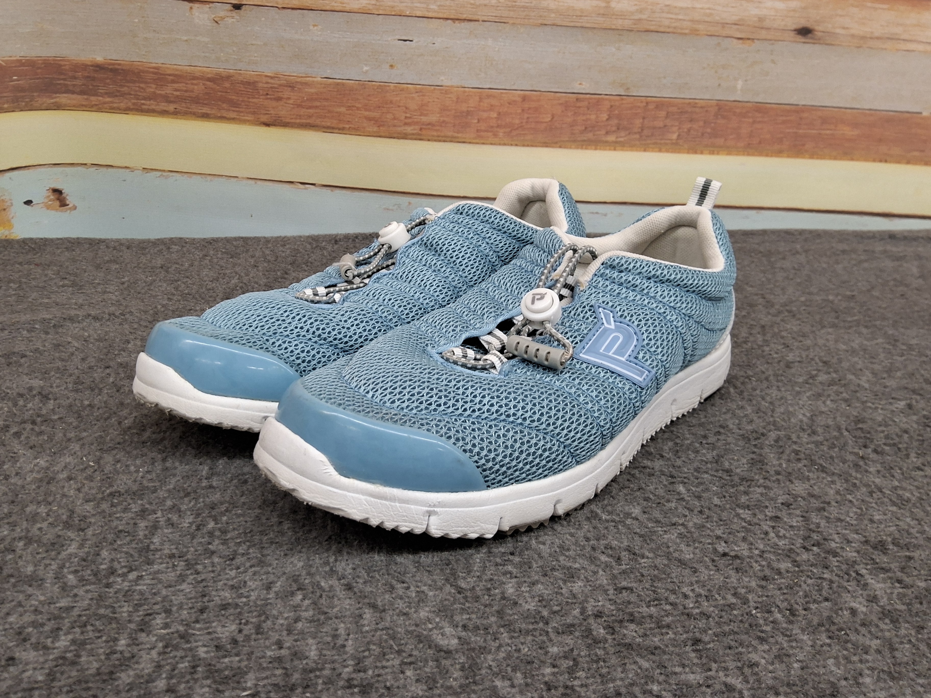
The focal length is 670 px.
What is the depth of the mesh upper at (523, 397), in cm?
30.1
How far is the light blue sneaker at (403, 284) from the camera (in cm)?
36.6
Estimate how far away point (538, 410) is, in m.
0.25
